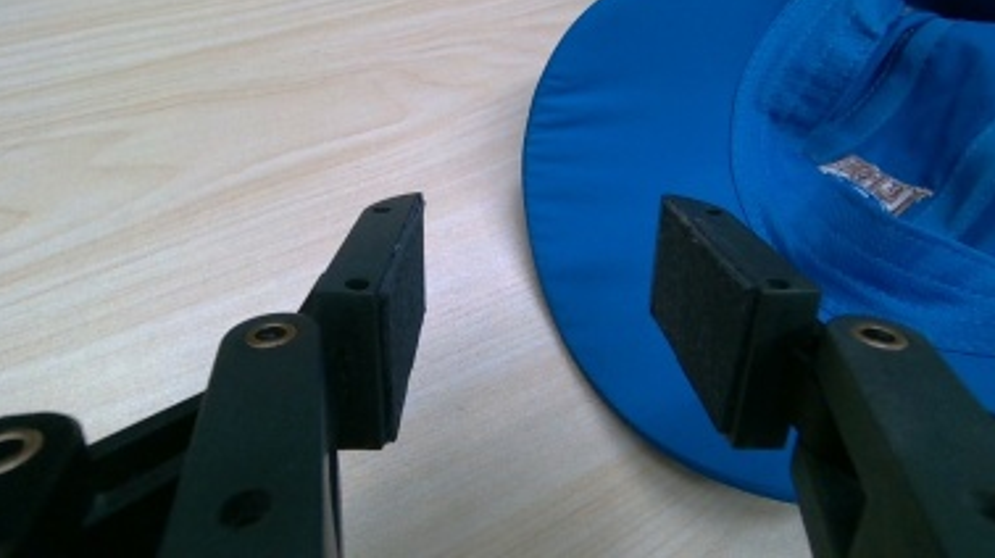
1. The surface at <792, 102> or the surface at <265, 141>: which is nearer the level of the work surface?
the surface at <265, 141>
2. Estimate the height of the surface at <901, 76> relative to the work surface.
about 1.9 centimeters
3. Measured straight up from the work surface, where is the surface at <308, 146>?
about 0.0 centimeters
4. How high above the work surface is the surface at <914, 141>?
about 1.5 centimeters
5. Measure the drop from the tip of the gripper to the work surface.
about 5.0 centimeters
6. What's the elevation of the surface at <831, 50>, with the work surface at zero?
about 3.6 centimeters
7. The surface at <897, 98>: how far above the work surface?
about 1.5 centimeters
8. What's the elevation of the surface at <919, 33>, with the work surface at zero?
about 2.9 centimeters
